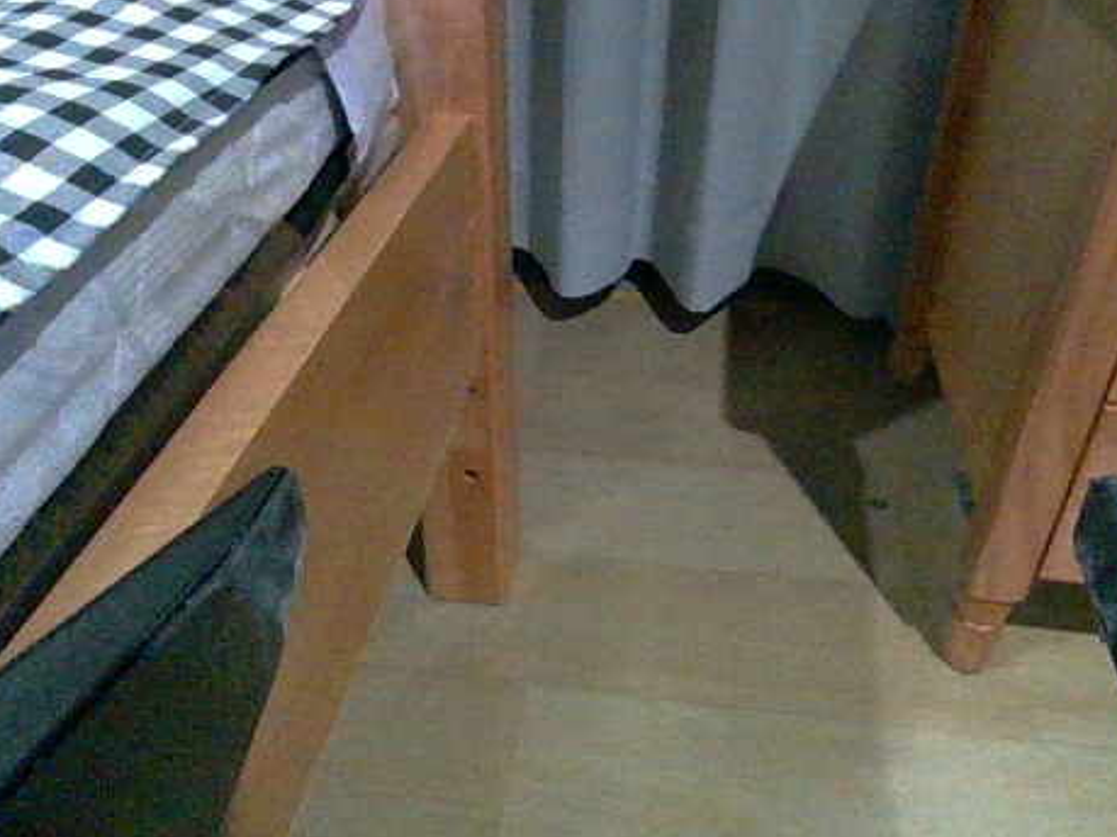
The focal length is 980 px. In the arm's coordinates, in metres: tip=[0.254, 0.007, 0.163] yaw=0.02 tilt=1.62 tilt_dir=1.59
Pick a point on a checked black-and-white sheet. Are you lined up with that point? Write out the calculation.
Checked black-and-white sheet: pixel (42, 76)
Going straight down, the gripper lands: below the picture
Error right in the picture: about -0.176 m
Error up in the picture: about 0.211 m
Picture right, in the arm's axes = (cos(yaw), sin(yaw)) = (cos(0.02), sin(0.02)) = (1.000, 0.020)
Picture up, in the arm's axes = (-sin(yaw), cos(yaw)) = (-0.020, 1.000)
Move = error right * picture right + error up * picture up = -0.176 * (1.000, 0.020) + 0.211 * (-0.020, 1.000) = (-0.180, 0.207) m
Goal = tip + move = (0.254, 0.007) + (-0.180, 0.207) = (0.074, 0.214) m
Length of the move = sqrt((-0.180)^2 + 0.207^2) = 0.274 m
Lined up (within 0.02 m)? 0.274 >= 0.02, so no
